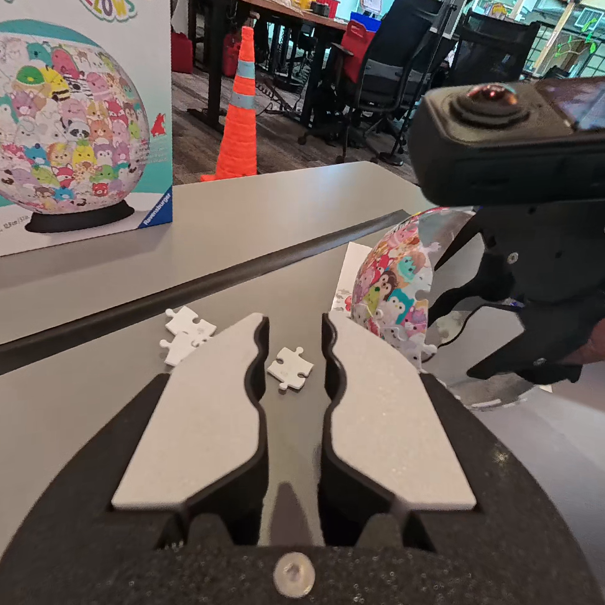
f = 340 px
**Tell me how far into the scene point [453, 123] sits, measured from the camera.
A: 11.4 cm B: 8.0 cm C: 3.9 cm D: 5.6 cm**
A

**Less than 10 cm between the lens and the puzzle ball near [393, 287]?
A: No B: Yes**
A

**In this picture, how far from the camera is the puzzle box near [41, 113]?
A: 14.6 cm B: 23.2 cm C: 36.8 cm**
B

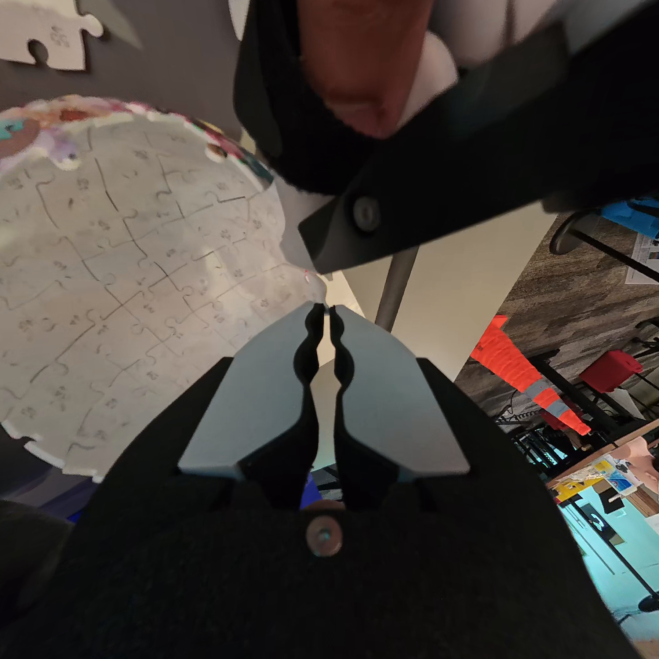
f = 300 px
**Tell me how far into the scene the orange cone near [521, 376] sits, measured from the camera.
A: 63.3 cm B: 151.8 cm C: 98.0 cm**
B

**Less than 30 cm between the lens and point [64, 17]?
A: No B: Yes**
B

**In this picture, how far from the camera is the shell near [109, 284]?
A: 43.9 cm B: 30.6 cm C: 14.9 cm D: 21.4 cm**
C

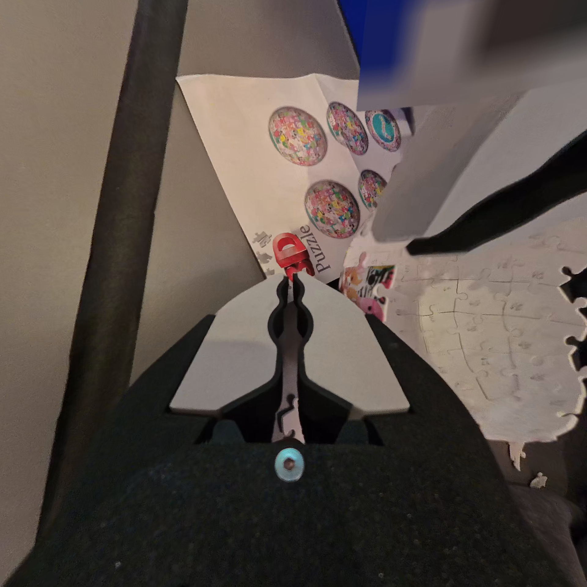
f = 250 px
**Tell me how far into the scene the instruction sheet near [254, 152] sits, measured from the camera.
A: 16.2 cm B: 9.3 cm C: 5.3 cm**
A

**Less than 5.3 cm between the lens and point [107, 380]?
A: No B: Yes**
A

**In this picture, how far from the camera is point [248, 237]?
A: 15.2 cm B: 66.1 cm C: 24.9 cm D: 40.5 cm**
A

